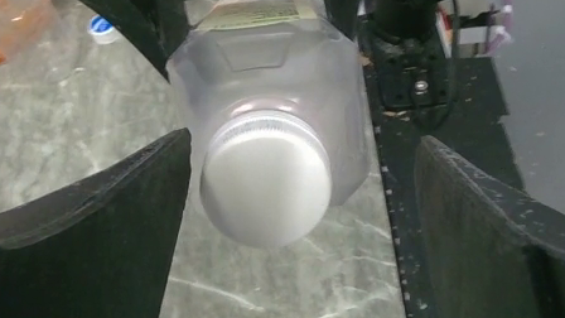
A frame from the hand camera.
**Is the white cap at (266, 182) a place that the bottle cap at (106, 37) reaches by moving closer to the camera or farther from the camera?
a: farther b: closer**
b

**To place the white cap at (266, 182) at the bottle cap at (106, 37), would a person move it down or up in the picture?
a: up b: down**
a

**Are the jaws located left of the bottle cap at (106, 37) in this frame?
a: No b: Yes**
a

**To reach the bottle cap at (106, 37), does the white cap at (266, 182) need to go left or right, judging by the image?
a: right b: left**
b

